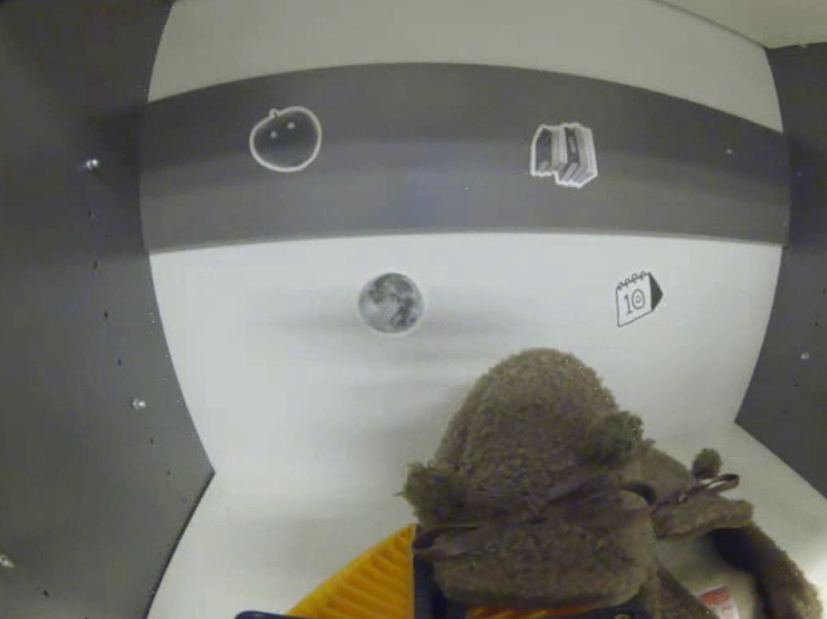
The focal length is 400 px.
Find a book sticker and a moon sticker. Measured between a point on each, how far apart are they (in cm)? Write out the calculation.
Book sticker: at (564, 155), depth ≈ 21.5 cm
Moon sticker: at (391, 303), depth ≈ 23.6 cm
Gap in the image plane ≈ 14.6 cm
Depth gap = 23.6 - 21.5 = 2.1 cm
Distance = √(gap in the image plane² + depth gap²) = √(14.6² + 2.1²) = 14.8 cm
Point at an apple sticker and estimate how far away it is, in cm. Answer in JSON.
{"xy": [285, 138], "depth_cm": 19.4}
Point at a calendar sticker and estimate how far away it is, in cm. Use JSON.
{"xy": [636, 298], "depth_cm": 25.5}
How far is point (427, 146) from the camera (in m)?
0.20
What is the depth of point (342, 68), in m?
0.18
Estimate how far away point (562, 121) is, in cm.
20.7
